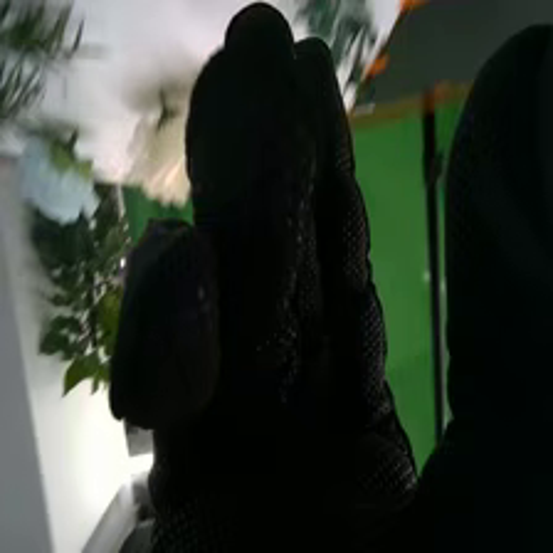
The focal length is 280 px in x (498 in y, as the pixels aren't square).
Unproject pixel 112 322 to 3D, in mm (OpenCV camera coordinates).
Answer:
(-1673, 269, 2778)

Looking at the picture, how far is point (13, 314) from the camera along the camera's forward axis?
230.2cm

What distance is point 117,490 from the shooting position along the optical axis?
3.08m

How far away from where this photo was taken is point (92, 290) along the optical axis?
271.0cm

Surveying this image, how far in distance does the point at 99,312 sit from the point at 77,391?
476 mm

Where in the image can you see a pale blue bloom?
[60, 186]

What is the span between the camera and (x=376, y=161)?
136.8cm

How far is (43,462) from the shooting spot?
2388mm

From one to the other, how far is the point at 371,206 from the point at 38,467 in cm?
294.4

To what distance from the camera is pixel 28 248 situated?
2408 mm

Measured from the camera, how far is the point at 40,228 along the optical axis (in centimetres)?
249.3

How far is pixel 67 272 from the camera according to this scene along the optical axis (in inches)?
101.90

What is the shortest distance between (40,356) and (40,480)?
1.949 ft

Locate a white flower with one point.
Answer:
(161, 149)

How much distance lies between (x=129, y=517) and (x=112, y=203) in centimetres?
198.7

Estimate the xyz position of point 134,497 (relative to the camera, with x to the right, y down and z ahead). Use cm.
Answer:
(-172.9, 149.9, 330.7)
